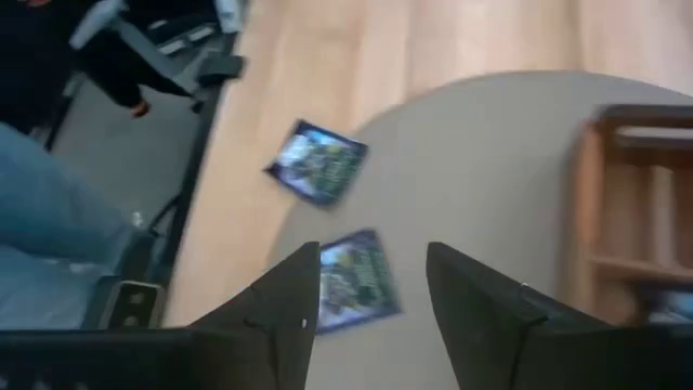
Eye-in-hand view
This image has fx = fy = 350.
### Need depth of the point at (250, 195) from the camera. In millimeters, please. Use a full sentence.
Along the camera's viewing axis, the point at (250, 195) is 320 mm out.

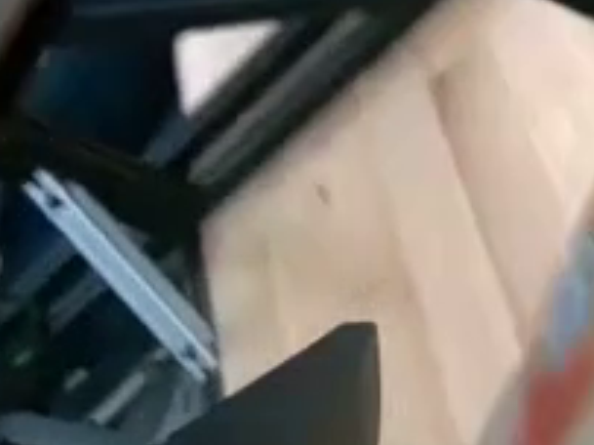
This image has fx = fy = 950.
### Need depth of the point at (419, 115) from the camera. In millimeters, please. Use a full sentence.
Along the camera's viewing axis, the point at (419, 115) is 522 mm out.

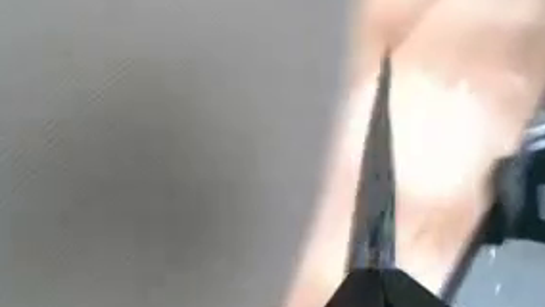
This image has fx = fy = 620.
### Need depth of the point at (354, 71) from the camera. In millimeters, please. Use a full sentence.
Along the camera's viewing axis, the point at (354, 71) is 232 mm out.

